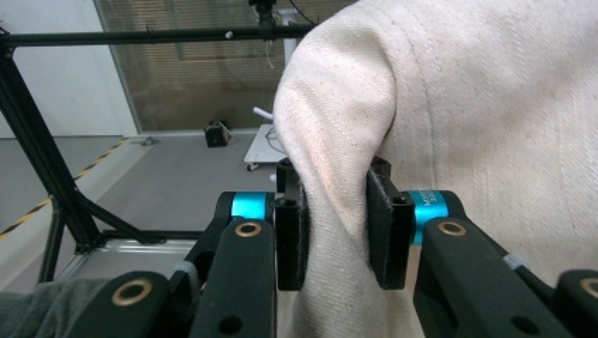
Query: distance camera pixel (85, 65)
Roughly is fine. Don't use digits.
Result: Two hundred forty centimetres
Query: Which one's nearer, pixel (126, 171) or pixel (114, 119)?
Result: Pixel (126, 171)
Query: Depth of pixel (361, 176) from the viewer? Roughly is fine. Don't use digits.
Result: Ten centimetres
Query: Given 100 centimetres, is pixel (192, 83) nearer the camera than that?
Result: Nope
